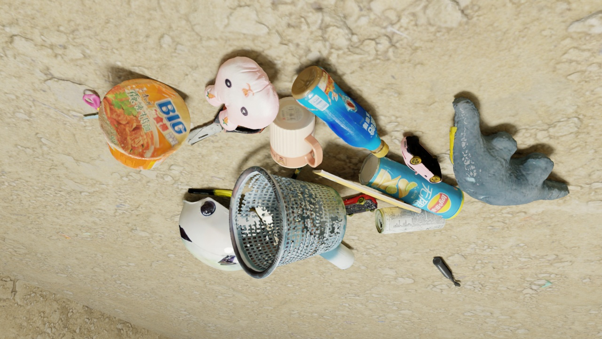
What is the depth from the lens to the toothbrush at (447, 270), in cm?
129.4
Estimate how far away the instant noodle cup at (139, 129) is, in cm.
78.6
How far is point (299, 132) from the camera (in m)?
0.72
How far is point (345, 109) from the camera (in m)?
0.69
